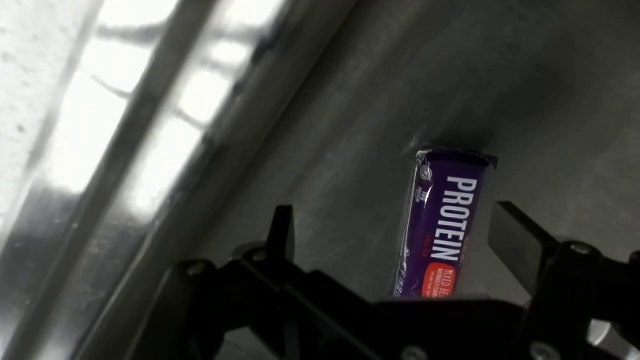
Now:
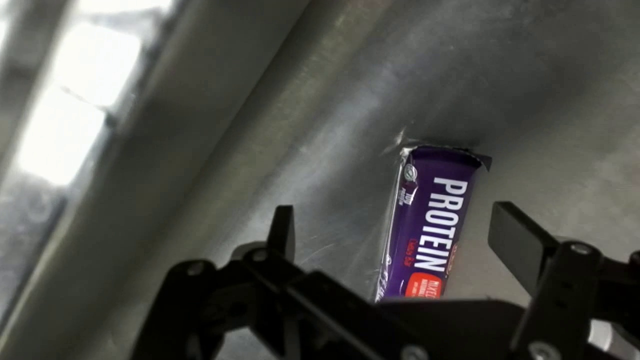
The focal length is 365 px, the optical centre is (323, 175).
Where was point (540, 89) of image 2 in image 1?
[539, 96]
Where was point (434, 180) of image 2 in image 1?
[447, 179]
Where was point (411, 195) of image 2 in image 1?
[426, 193]
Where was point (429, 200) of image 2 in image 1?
[443, 197]
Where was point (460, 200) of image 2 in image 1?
[471, 196]
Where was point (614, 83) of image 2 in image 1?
[604, 90]
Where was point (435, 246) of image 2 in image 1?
[449, 238]
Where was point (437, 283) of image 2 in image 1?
[451, 271]
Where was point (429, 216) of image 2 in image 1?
[443, 211]
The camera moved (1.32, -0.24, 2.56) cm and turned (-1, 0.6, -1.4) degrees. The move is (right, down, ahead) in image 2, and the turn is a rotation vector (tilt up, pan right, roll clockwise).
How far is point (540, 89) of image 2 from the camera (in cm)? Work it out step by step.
In image 1: (539, 96)
Lens distortion: small
Without the rotation = (539, 96) rotated by (1, -0.6, 1.4) degrees = (537, 95)
Disparity in y = 95 - 89 = 6 px, too small to triangulate
Depth ≈ 18.7 cm
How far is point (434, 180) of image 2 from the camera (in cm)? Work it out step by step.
In image 1: (447, 179)
Lens distortion: small
Without the rotation = (447, 179) rotated by (1, -0.6, 1.4) degrees = (443, 176)
Disparity in x = 443 - 434 = 9 px, too small to triangulate
Depth ≈ 19.2 cm
